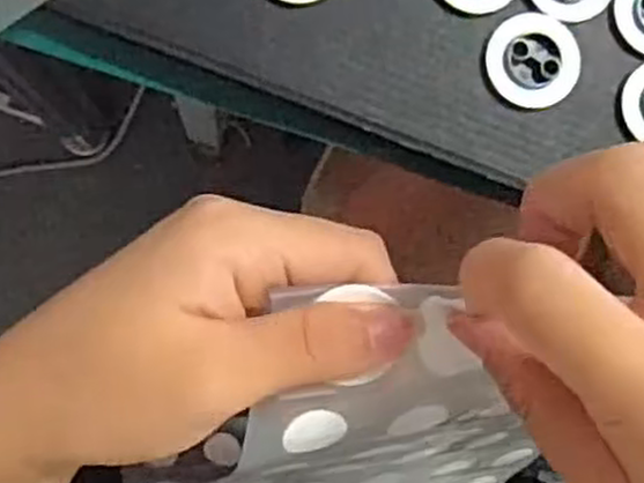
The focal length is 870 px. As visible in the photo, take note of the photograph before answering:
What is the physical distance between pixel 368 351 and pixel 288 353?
0.81 inches

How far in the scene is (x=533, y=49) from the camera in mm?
264

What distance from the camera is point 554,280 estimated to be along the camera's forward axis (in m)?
0.175

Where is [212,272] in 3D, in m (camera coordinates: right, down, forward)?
(-0.026, 0.007, 0.207)

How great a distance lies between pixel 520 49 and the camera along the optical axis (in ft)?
0.864

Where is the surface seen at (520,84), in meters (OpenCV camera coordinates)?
(0.060, -0.047, 0.264)

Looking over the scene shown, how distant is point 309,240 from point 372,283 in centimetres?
2.0

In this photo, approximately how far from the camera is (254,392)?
20.6cm

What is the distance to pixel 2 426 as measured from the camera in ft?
0.697

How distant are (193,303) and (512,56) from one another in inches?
4.98

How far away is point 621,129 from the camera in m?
0.268

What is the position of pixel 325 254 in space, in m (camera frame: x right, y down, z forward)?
(0.001, 0.003, 0.216)

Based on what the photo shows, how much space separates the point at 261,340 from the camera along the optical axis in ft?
0.673

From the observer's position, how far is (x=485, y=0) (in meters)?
0.264

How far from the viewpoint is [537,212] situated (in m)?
0.204
